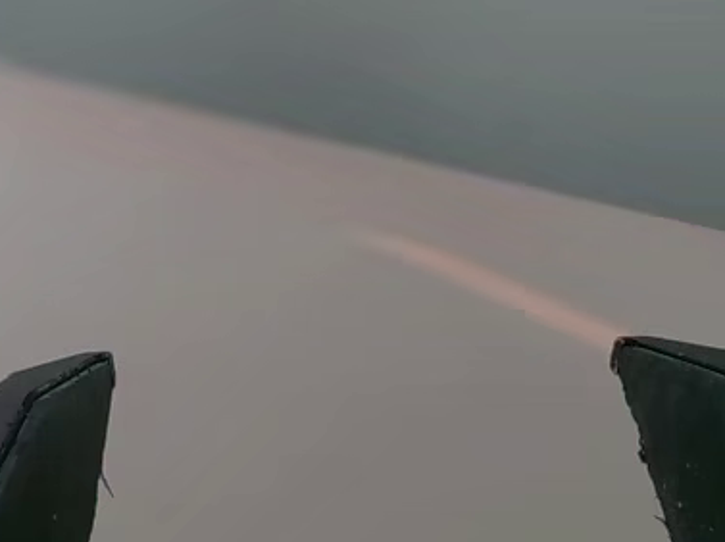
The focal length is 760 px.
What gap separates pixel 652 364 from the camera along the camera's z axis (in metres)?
0.100

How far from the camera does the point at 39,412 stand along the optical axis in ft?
0.247

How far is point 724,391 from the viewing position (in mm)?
86

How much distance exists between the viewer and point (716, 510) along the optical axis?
0.283 ft

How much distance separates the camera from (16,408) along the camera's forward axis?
7.5cm

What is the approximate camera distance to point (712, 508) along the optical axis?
8.7 centimetres

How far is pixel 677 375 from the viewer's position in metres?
0.094

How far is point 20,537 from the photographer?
0.066m
